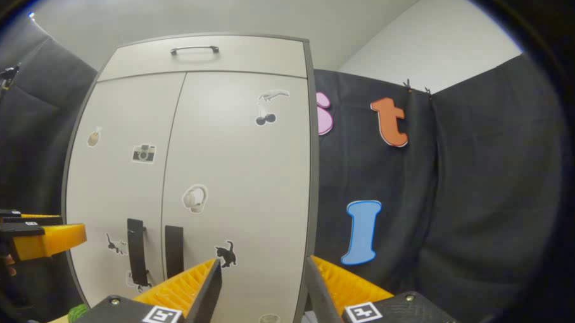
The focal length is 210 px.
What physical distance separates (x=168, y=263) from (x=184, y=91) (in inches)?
14.60

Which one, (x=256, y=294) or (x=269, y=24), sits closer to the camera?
(x=256, y=294)

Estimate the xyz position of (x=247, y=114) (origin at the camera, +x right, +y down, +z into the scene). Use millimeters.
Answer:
(-72, -99, 360)

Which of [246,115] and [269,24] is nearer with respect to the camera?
[246,115]

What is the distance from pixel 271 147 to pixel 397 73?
62.15 inches

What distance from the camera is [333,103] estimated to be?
0.855 metres

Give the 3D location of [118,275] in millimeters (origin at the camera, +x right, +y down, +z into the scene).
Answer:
(-318, 247, 227)

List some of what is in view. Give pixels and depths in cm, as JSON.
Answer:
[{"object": "cabinet", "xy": [247, 196], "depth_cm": 32.6}]

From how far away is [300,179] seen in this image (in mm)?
352

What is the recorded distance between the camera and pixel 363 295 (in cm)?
8.3

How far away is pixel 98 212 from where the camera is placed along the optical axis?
0.820ft

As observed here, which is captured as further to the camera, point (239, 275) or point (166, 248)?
point (239, 275)

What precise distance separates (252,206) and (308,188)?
3.99 inches

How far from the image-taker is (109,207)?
260 millimetres

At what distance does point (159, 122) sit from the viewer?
322 mm

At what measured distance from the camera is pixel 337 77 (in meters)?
0.919

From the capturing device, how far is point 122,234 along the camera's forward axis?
0.254m

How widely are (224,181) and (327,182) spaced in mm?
502
